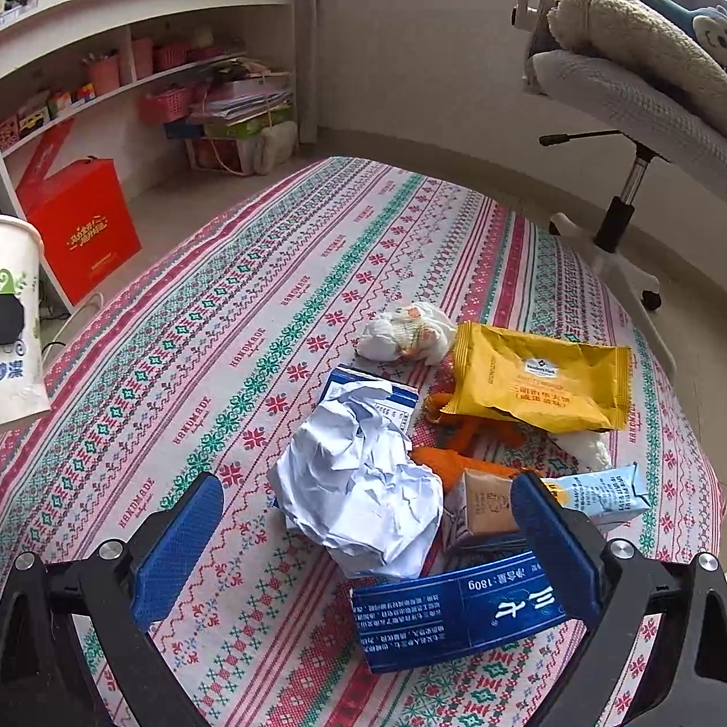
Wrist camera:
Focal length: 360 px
If this photo were printed on thin paper, held up to a light and viewed from the back, on which side would the light blue drink carton @ x=593, y=497 be: left or right? Answer: Left
To drag the yellow snack packet @ x=538, y=377 toward the centre of the photo, which way should it be pulled, right or left? Answer: Left
To push the yellow snack packet @ x=538, y=377 toward the wadded white tissue, should I put my hand on the right or left side of the yellow snack packet @ x=538, y=377, as seen from the camera? Answer: Right
Sliding the camera sideways to centre the light blue drink carton @ x=593, y=497, which way should it move, right or left? Answer: Right
